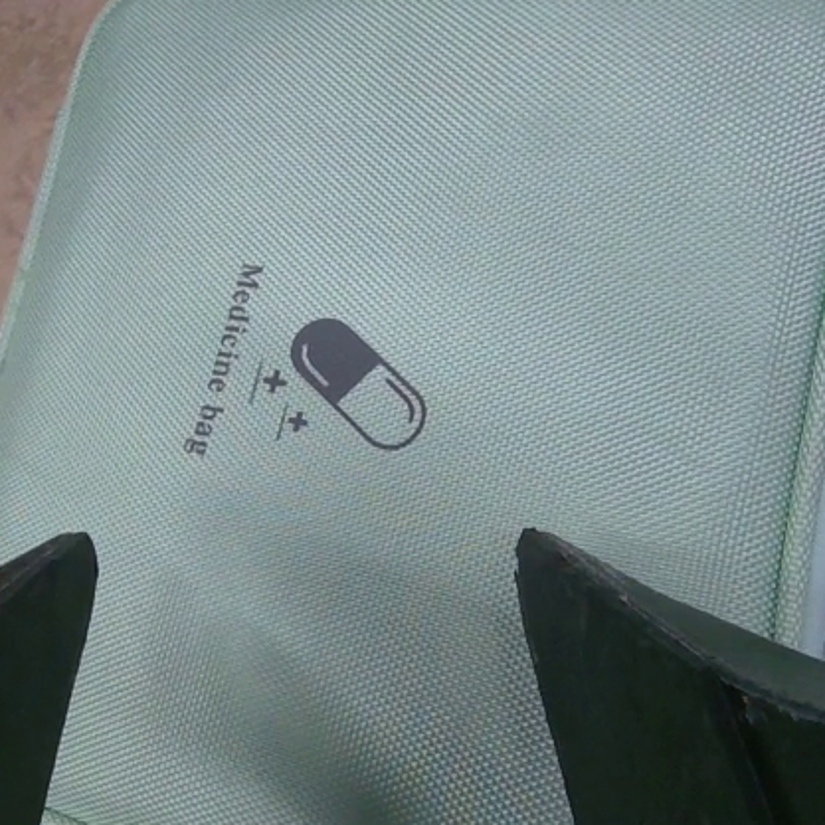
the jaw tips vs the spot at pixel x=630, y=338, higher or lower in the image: Lower.
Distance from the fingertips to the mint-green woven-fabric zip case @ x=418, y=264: 7.8 cm.
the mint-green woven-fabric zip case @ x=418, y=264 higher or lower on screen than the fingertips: Higher.
